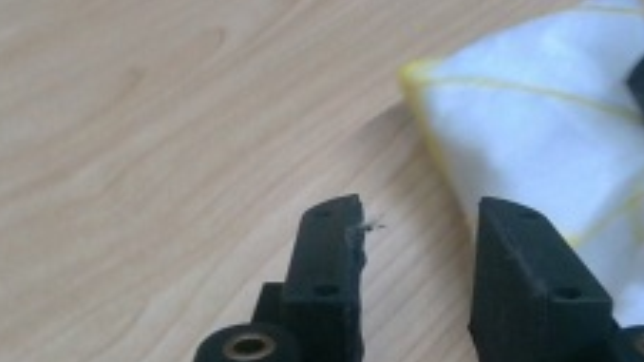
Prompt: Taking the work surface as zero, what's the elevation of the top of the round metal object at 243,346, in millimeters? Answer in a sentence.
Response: It reaches 84 mm.

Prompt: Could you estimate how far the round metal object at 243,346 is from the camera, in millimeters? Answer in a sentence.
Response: It's about 88 mm away.

